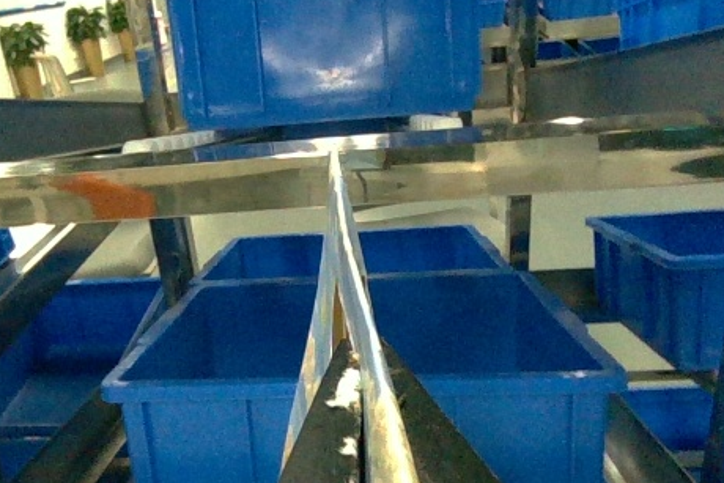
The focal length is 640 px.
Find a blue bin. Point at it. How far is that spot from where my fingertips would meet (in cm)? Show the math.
Where the fingertips would meet: at (363, 361), depth ≈ 10.0 cm
Blue bin: at (391, 40), depth ≈ 66.6 cm
Forward = object depth - fingertip depth = 66.6 - 10.0 = 56.6 cm
Right of the fingertips ≈ 7.8 cm
Down from the fingertips ≈ -21.0 cm
Straight-line distance = sqrt(forward^2 + right^2 + down^2) = sqrt(56.6^2 + 7.8^2 + (-21.0)^2) = 60.9 cm
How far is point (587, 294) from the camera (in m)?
1.189
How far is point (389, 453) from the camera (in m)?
0.074
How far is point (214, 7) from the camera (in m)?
0.674
